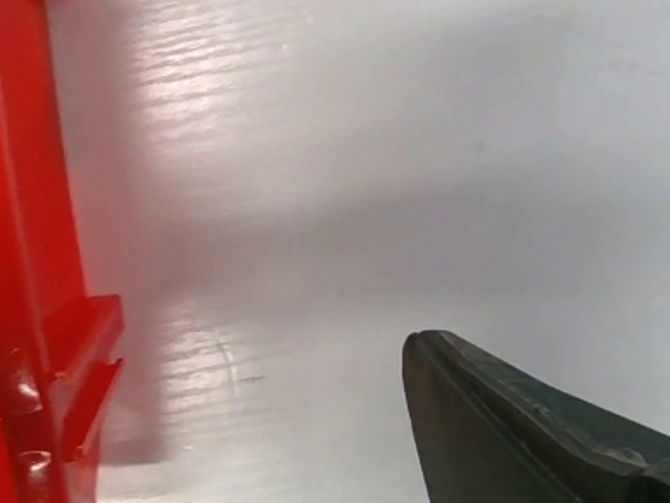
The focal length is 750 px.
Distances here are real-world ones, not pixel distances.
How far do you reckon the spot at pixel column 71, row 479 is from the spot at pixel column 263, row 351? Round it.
9 centimeters.
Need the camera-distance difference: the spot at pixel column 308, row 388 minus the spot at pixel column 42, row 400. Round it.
9 centimeters.
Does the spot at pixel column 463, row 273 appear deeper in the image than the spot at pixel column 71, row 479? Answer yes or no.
Yes.
